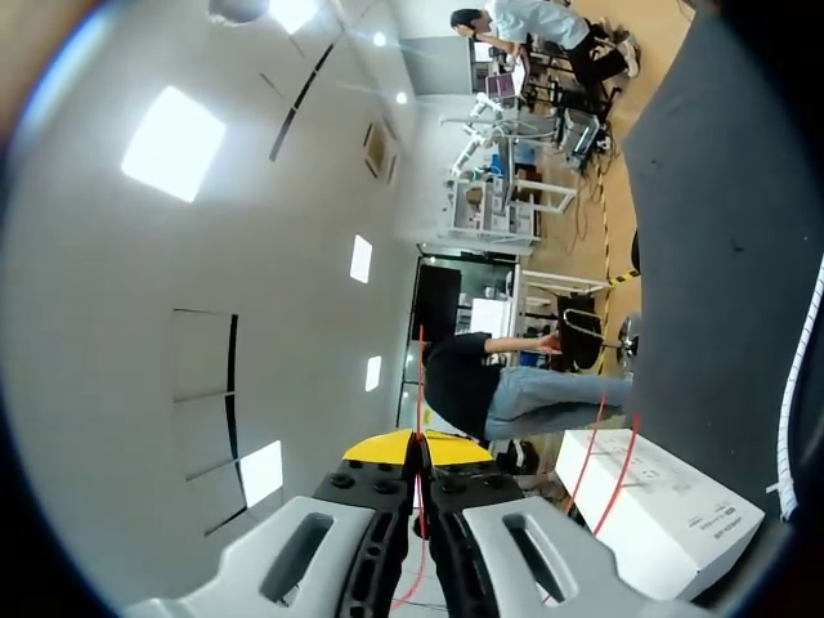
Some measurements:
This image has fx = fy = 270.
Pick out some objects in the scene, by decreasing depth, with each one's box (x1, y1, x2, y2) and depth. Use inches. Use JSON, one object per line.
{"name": "white desk", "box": [505, 139, 578, 215], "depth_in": 91.9}
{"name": "black monitor", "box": [412, 265, 461, 342], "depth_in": 85.8}
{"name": "black office chair", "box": [556, 296, 601, 371], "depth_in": 46.6}

